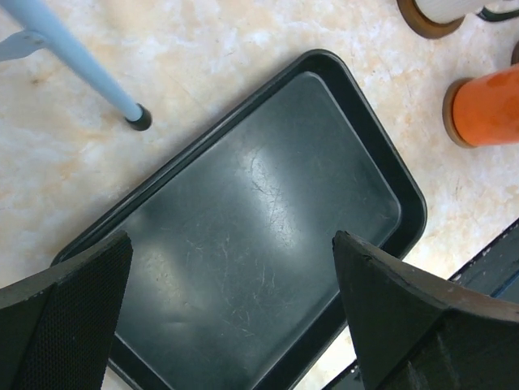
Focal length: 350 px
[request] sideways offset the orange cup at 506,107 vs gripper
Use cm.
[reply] 29.2 cm to the right
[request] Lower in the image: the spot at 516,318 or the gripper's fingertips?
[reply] the spot at 516,318
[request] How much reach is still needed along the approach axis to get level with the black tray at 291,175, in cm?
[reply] approximately 16.4 cm
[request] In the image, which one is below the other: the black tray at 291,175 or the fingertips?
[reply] the fingertips
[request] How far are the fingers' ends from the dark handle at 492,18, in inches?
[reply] approximately 17.6 in
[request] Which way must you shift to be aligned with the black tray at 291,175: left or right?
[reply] right
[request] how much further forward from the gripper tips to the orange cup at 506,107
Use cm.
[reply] approximately 22.8 cm
